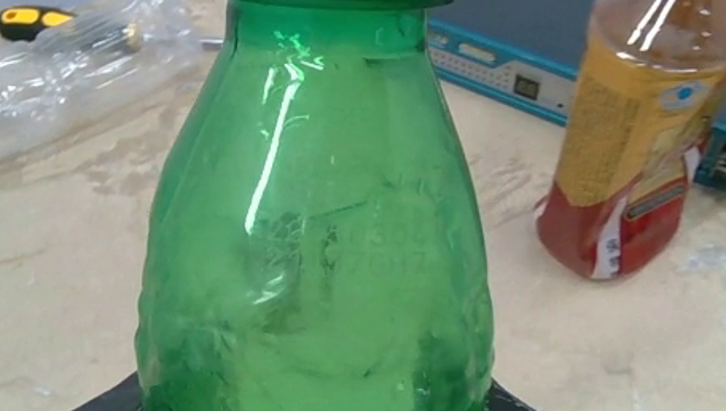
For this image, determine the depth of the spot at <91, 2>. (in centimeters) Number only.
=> 55.0
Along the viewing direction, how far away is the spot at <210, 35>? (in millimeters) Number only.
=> 508
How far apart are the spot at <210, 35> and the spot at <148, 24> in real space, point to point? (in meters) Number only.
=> 0.044
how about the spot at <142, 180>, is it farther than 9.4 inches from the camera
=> Yes
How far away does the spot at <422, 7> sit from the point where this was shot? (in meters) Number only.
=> 0.082
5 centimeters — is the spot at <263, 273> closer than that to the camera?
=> No
